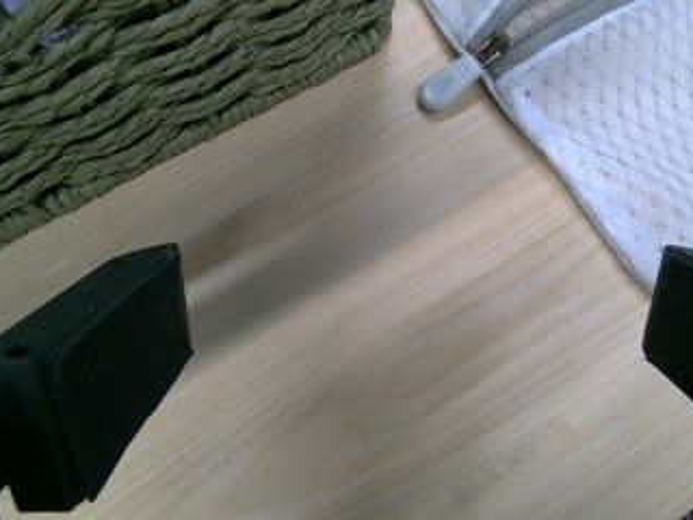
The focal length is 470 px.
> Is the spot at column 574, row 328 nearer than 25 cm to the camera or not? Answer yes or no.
Yes.
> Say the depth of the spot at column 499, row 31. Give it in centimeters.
Maybe 14.9 cm.
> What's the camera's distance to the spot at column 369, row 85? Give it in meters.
Somewhere near 0.154 m.
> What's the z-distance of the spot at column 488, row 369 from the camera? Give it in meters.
It's about 0.138 m away.
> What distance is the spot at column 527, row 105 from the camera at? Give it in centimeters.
It's about 14.8 cm away.
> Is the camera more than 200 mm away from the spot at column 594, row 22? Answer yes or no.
No.
